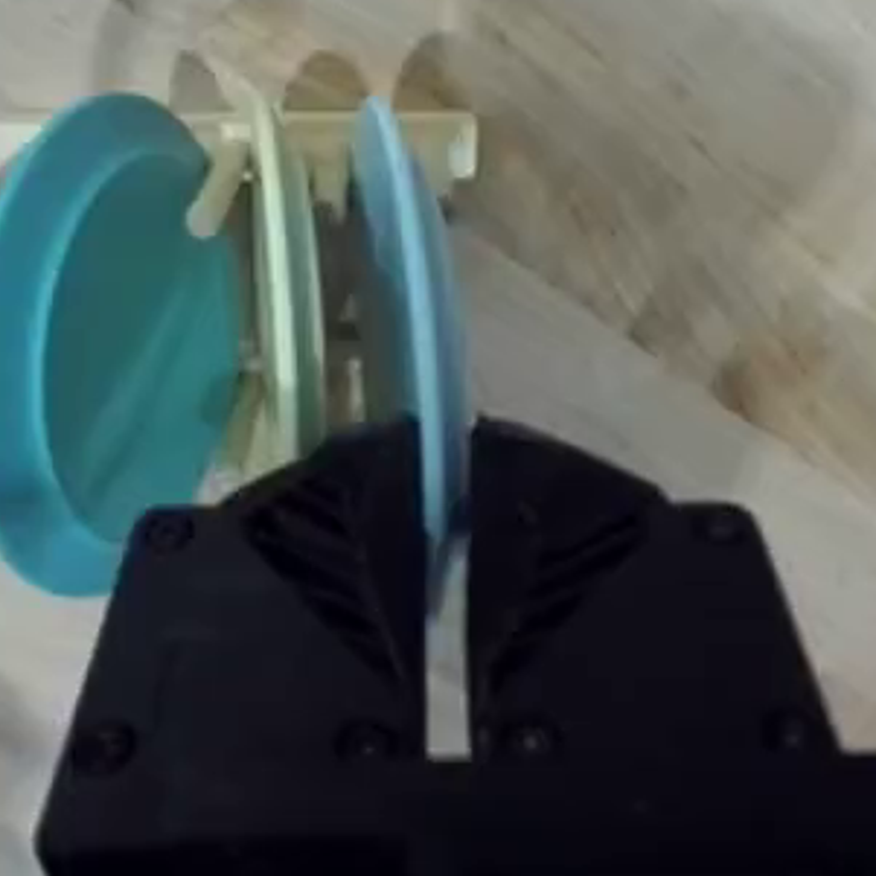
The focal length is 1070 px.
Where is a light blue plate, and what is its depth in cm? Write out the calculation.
Location: (97, 333)
Endpoints: (98, 97), (98, 592)
Span in pixels = 592 - 97 = 495 px
Physical span ~ 10.6 cm
Distance = focal length * physical span / span in pixels = 1070 * 10.6 / 495 = 22.9 cm
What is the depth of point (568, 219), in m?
0.306
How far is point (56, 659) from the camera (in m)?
0.362
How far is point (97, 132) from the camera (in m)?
0.225
